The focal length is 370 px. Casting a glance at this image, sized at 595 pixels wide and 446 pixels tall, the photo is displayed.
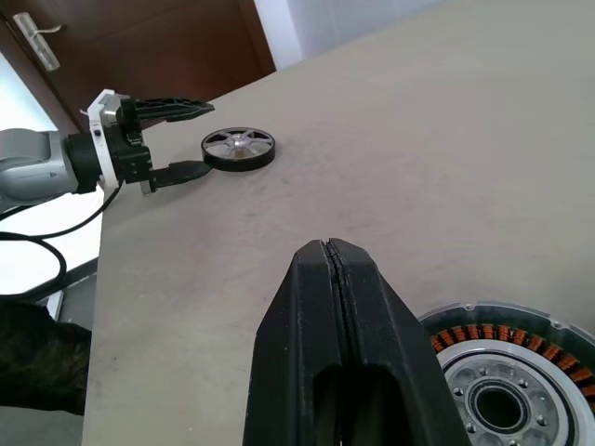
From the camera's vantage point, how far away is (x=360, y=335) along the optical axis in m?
0.06

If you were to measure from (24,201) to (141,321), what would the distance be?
0.17 meters

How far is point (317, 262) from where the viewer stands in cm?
7.8

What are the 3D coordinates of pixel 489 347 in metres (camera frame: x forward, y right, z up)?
(0.159, 0.085, -0.054)

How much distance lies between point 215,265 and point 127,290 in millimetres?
84

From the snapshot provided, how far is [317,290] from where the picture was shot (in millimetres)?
70

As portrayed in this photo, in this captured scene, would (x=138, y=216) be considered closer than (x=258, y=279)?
No

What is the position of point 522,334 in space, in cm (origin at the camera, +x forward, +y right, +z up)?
(15.9, 9.9, -4.8)

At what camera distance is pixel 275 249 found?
0.30 meters

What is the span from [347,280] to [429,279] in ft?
0.55

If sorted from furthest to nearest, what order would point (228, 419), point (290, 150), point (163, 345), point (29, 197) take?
point (290, 150), point (29, 197), point (163, 345), point (228, 419)

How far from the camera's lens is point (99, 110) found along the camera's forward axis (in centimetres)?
33.5

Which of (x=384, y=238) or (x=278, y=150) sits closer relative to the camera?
(x=384, y=238)

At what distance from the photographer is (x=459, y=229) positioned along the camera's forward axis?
0.805 feet

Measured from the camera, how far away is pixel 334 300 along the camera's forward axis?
0.07 metres

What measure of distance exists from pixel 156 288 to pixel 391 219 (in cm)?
19.9

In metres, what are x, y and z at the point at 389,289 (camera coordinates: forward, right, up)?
(0.073, 0.019, -0.013)

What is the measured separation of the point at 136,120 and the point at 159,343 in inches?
8.37

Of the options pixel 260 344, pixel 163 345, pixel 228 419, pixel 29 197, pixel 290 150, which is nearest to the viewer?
pixel 260 344

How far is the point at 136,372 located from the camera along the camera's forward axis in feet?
0.81

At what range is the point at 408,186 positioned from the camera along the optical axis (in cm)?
30.0

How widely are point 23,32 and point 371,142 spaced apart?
1.05 m
